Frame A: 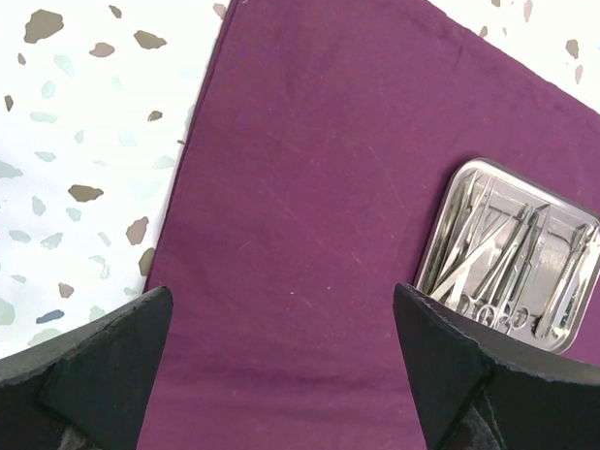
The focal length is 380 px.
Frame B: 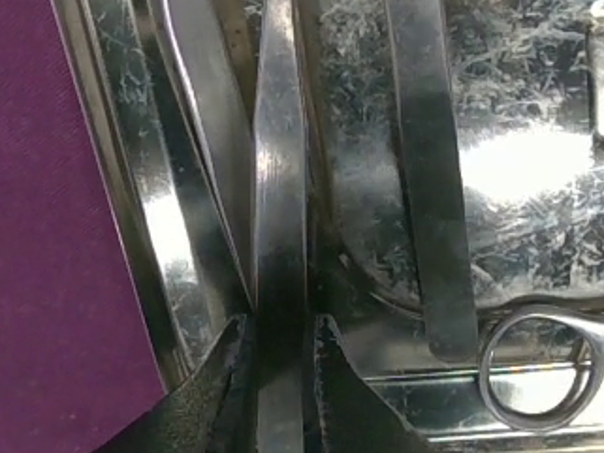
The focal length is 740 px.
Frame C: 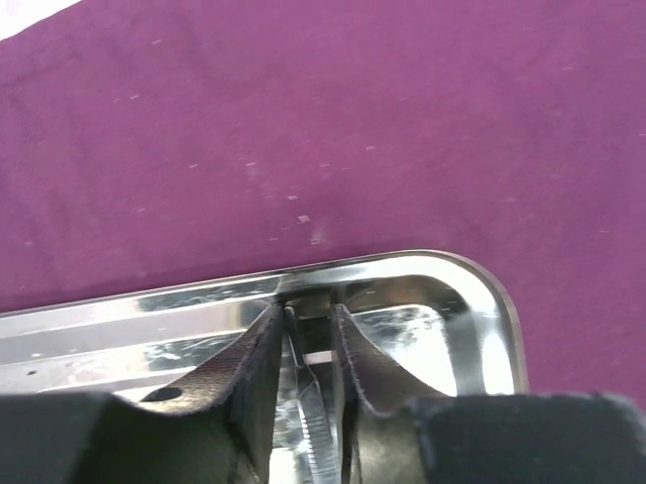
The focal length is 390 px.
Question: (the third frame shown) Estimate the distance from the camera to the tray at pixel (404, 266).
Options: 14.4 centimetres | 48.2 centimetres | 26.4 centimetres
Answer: 14.4 centimetres

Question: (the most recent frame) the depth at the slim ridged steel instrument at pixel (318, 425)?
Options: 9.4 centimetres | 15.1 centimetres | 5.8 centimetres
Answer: 15.1 centimetres

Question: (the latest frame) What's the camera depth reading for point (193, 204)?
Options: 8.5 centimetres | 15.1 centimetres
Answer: 15.1 centimetres

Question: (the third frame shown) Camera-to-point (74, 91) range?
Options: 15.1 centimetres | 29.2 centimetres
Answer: 15.1 centimetres

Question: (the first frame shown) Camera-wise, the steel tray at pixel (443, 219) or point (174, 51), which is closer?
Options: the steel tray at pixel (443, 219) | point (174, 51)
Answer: point (174, 51)

